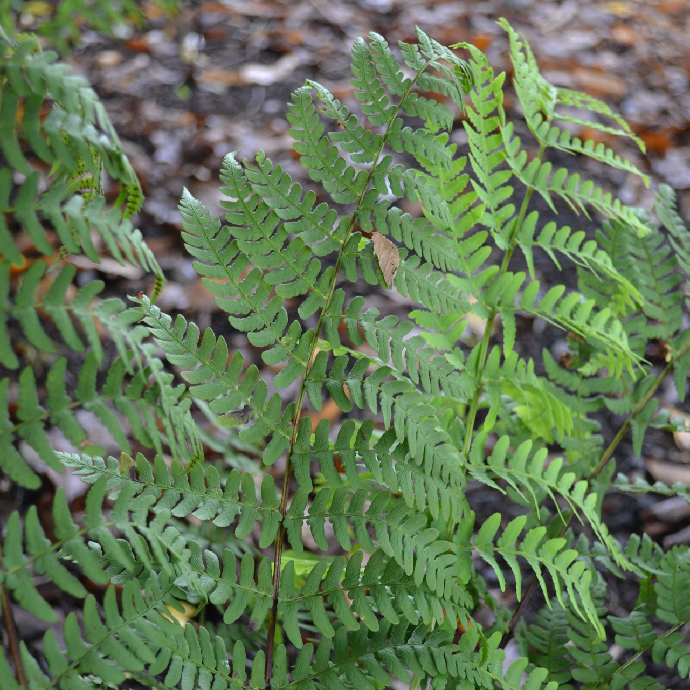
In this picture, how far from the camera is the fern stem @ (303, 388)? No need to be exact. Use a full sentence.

The picture puts the fern stem @ (303, 388) at a depth of 0.64 metres.

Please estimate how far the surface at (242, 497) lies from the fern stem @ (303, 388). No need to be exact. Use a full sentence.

The 3D distance between the surface at (242, 497) and the fern stem @ (303, 388) comes to 0.08 metres.

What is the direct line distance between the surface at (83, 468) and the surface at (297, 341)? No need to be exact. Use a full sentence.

The segment joining the surface at (83, 468) and the surface at (297, 341) has a length of 0.17 metres.

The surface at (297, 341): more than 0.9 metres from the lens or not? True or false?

false

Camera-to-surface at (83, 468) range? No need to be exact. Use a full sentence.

The picture puts the surface at (83, 468) at a depth of 0.63 metres.

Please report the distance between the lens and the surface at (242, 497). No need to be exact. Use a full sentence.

The surface at (242, 497) has a depth from the camera of 0.63 metres.

